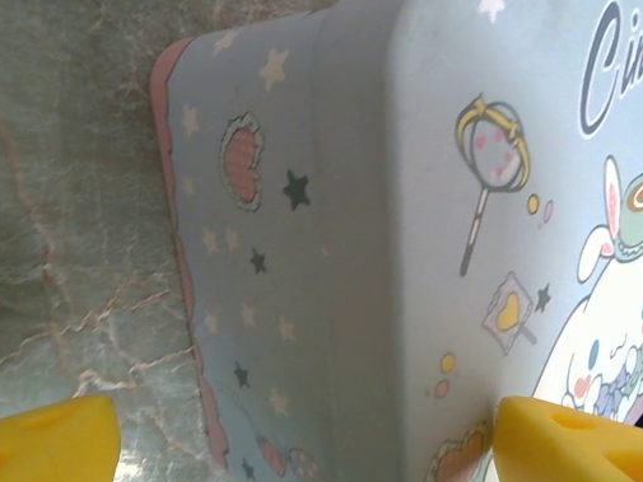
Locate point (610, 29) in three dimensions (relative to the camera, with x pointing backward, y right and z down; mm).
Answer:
(-91, 52, -38)

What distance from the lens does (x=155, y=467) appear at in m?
0.134

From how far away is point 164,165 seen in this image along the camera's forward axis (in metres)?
0.115

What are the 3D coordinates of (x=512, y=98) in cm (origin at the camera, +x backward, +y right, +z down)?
(-7.4, 2.8, -2.1)

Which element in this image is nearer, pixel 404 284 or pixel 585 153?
pixel 404 284

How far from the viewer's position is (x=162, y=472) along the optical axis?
5.35 inches

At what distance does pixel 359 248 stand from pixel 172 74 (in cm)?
6.1

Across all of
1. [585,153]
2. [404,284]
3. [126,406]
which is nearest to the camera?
[404,284]

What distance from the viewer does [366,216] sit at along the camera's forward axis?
6.8 centimetres

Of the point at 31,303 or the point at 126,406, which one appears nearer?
the point at 31,303

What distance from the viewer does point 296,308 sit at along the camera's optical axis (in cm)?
8.8

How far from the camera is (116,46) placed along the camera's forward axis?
106 millimetres

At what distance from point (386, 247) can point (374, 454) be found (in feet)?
0.120

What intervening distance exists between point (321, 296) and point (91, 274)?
0.201 feet

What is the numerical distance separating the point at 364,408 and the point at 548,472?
2.9 cm

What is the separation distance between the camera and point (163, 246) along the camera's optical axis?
12.3 centimetres

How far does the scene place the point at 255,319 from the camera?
0.100 m

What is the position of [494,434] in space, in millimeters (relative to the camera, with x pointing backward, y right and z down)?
(-97, 33, 37)

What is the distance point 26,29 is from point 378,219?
3.16 inches

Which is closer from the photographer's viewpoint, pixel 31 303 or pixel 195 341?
pixel 31 303

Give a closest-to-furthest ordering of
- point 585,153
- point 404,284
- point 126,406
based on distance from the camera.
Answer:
point 404,284
point 585,153
point 126,406

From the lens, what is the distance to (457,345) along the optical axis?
0.079m

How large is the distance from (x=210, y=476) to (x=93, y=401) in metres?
0.076
